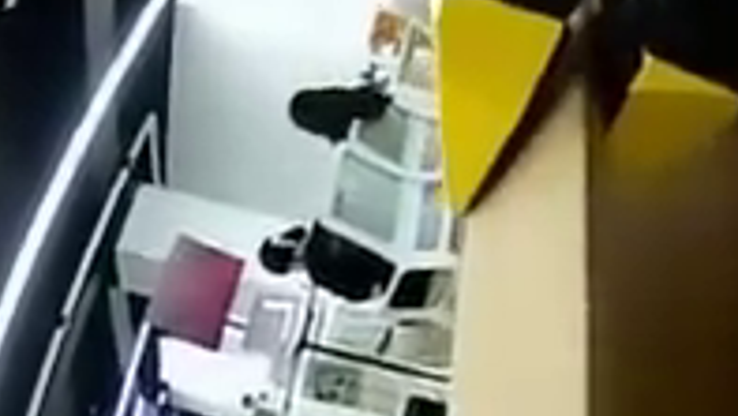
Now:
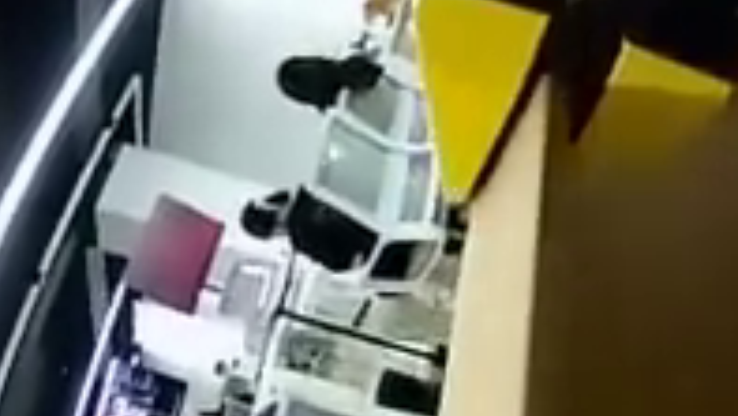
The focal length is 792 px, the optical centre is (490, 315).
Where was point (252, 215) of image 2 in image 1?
[270, 251]
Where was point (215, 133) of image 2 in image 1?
[229, 170]
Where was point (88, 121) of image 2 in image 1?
[104, 163]
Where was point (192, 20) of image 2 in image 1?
[202, 60]
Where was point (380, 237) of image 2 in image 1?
[397, 267]
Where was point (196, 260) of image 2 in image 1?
[218, 297]
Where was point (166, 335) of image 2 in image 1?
[192, 371]
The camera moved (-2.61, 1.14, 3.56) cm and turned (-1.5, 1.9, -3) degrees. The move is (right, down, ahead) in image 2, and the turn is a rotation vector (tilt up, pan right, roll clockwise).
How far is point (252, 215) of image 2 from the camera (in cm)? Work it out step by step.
Match in image 1: (270, 251)
Lens distortion: too large to triangulate
Estimated depth ≈ 321.9 cm
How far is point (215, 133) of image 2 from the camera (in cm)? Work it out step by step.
Match in image 1: (229, 170)
Lens distortion: too large to triangulate
Estimated depth ≈ 566.1 cm
